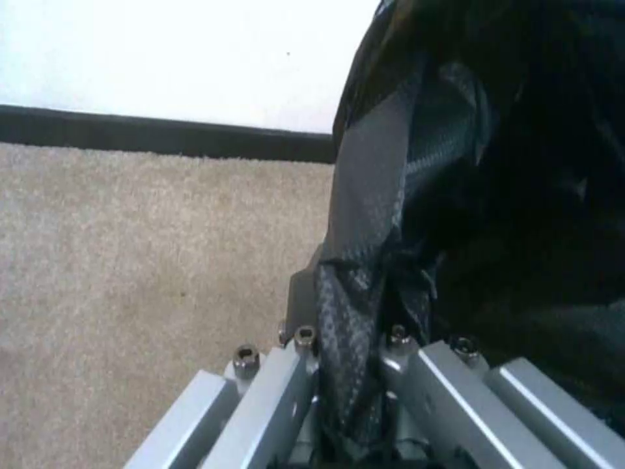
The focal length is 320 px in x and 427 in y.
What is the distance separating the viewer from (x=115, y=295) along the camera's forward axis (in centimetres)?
44.6

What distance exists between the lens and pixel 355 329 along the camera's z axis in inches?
3.81

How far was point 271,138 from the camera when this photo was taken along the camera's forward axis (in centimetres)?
58.4

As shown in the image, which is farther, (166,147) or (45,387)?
(166,147)

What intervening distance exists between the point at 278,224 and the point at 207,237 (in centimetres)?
12.1

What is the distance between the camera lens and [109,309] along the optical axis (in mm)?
436

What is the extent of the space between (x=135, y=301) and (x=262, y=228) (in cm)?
21.0

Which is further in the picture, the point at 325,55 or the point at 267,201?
the point at 267,201

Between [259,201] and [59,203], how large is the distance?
30.6 centimetres

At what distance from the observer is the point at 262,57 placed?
475 mm

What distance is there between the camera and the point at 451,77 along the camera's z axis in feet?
0.408

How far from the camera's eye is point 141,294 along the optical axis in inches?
17.95

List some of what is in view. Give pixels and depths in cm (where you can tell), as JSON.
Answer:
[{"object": "trash bag", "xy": [495, 196]}, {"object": "baseboard", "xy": [163, 134], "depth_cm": 53.7}]

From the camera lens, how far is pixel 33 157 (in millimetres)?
497

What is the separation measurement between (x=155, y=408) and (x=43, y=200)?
0.301 meters

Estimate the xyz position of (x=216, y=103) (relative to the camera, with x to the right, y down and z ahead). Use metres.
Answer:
(-0.156, -0.163, 0.518)

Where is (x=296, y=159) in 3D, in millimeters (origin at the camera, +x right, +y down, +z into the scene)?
(-30, -114, 627)
